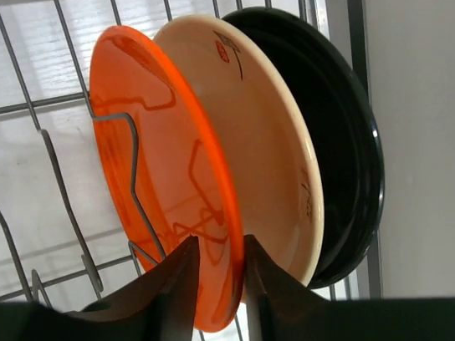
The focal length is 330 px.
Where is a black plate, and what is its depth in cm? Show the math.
Pixel: (328, 92)
Endpoints: (280, 11), (360, 261)
Size in the image = √((360 − 280)² + (261 − 11)²) = 262 px
True size ≈ 11.1 cm
Distance = focal length × true size / size in the image = 330 × 11.1 / 262 = 14.0 cm
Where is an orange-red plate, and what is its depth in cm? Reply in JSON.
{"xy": [185, 188], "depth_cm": 15.8}
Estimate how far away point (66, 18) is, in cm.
20.2
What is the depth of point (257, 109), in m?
0.14
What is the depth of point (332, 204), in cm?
14.4
